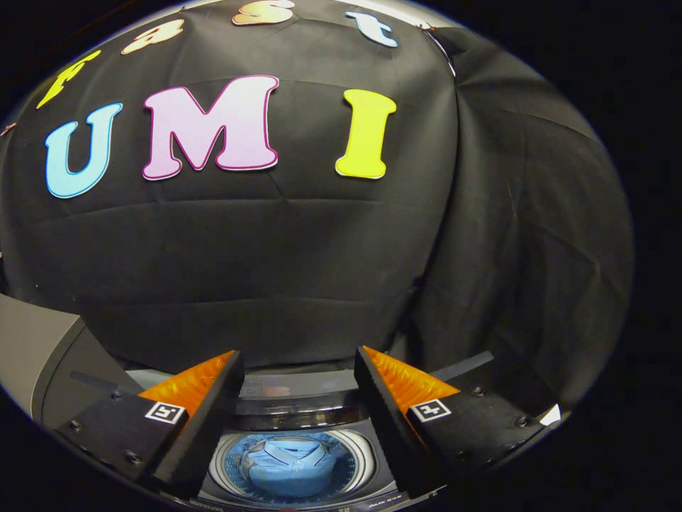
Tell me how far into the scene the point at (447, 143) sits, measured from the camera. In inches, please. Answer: 24.6 in
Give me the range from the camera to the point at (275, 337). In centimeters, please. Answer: 74.3 cm
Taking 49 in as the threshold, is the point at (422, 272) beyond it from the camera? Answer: nope
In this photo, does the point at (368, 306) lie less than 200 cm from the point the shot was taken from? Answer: yep
